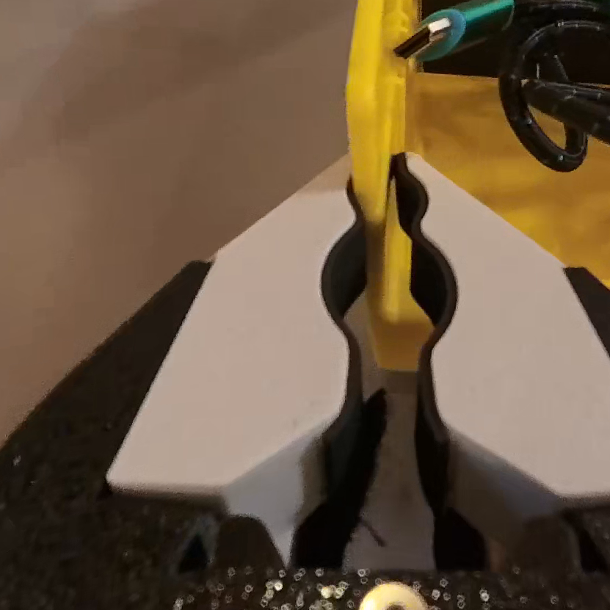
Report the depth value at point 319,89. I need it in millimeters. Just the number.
258
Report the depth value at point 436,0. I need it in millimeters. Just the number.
209
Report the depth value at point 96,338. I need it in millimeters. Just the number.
203
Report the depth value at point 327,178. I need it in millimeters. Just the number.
116
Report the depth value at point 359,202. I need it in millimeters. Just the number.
115
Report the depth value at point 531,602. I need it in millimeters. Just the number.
53
